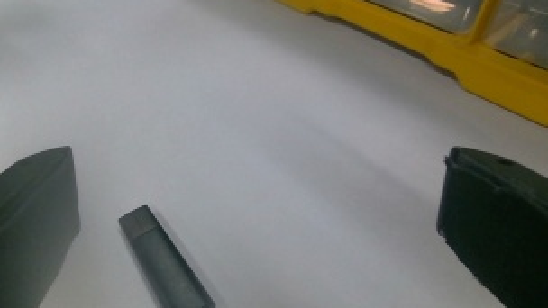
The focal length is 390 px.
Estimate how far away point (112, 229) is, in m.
0.194
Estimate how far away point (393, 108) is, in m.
0.242
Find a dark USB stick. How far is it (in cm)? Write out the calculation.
Location: (179, 292)
Edges: (147, 278), (180, 256)
Size in the image = sqrt((180 - 147)^2 + (278 - 256)^2) = 40 px
True size ≈ 1.6 cm
Depth = focal length * true size / size in the image = 390 * 1.6 / 40 = 15.6 cm
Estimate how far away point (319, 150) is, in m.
0.222
